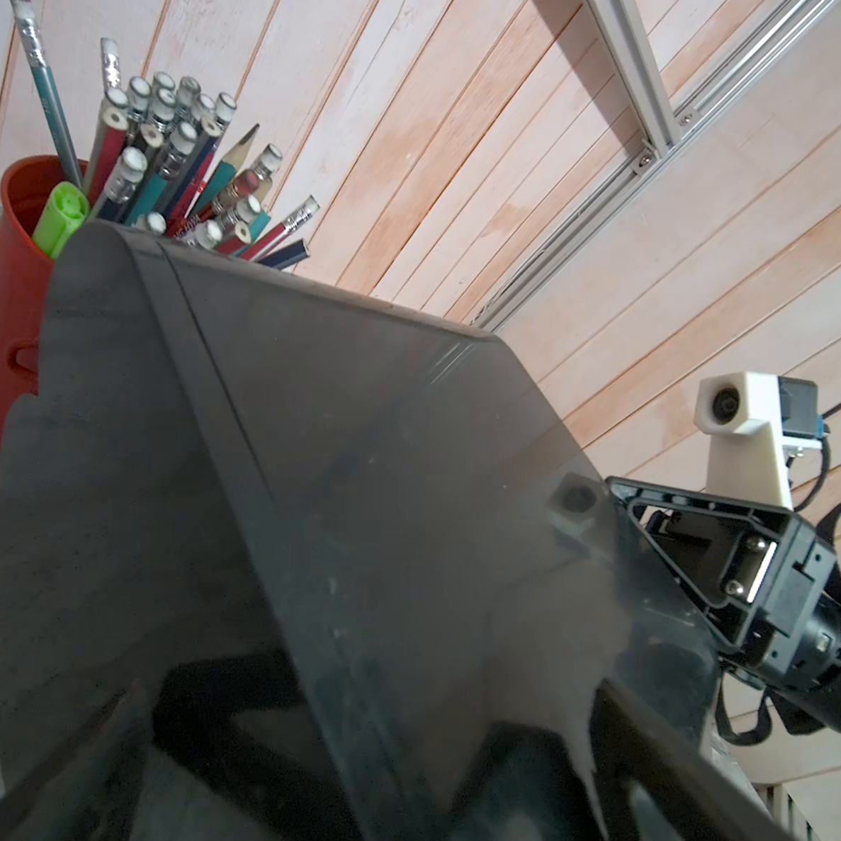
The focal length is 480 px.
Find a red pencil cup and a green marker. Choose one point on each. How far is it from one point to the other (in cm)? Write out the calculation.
Red pencil cup: at (4, 360), depth ~ 20.4 cm
Green marker: at (65, 209), depth ~ 16.4 cm
Difference across the image ~ 6.7 cm
Depth difference = 20.4 - 16.4 = 4.0 cm
Distance = sqrt(difference across the image**2 + depth difference**2) = sqrt(6.7**2 + 4.0**2) = 7.8 cm
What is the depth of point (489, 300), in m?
0.800
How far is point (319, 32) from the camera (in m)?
0.377
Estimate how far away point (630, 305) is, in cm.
70.3
